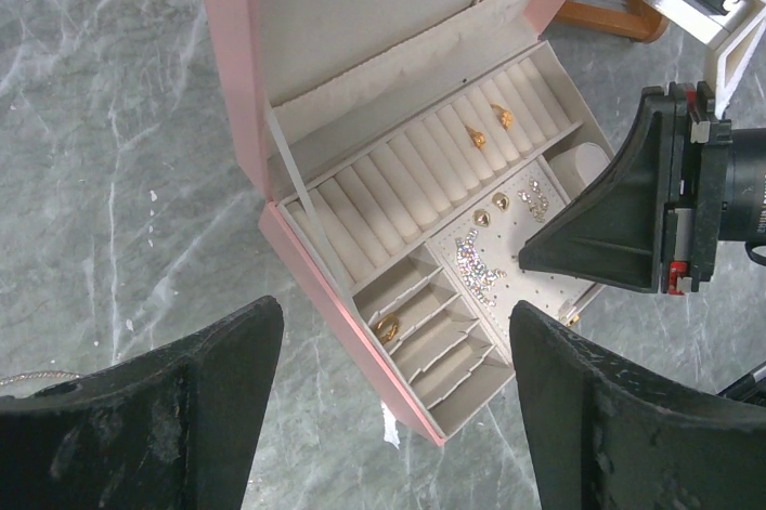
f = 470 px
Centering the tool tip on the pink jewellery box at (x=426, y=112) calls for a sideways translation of twelve millimetres right.
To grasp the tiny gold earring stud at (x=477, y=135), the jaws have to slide right.
